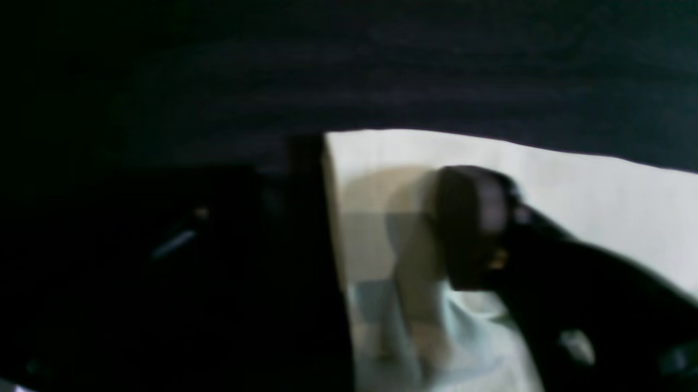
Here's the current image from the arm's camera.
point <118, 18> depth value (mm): 104
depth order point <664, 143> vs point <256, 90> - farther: point <664, 143>
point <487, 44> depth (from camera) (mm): 125
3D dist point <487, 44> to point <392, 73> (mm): 43
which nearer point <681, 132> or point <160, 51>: point <160, 51>
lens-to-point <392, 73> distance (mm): 121
